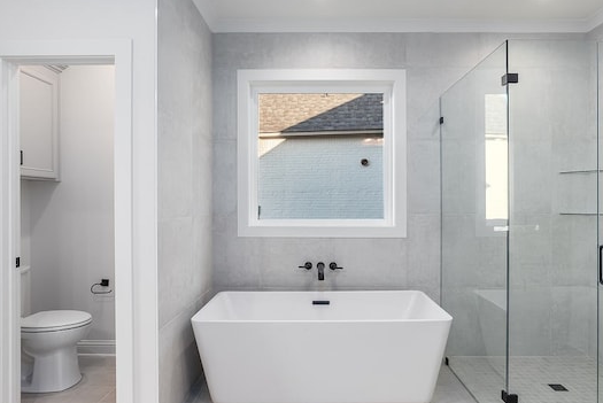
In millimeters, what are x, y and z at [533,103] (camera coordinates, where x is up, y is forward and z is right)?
(521, 2289, 1240)

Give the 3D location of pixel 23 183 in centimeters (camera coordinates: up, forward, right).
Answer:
(14, 354, -219)

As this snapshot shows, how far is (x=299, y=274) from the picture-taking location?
336 cm

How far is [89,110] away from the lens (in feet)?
11.8

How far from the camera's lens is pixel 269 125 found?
3.55m

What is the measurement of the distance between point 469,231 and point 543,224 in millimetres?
523

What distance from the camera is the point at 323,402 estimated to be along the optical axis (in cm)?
254

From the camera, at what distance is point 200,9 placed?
2.99m

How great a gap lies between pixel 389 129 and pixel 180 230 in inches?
70.8

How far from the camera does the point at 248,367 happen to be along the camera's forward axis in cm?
250

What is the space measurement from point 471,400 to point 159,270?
2.02 metres

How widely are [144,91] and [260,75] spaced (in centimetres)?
130

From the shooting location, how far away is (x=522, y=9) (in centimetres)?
310

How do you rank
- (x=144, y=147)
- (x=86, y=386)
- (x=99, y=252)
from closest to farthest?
(x=144, y=147), (x=86, y=386), (x=99, y=252)

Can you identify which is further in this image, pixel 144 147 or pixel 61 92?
pixel 61 92

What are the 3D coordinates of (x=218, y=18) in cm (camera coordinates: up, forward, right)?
(137, 332, -62)

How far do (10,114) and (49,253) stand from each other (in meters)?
1.59

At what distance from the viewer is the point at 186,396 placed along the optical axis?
2.72m

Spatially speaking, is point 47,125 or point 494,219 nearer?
point 494,219

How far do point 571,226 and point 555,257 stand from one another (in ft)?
0.63

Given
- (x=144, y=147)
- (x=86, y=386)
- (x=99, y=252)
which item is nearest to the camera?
(x=144, y=147)

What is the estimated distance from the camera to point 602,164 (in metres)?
2.24
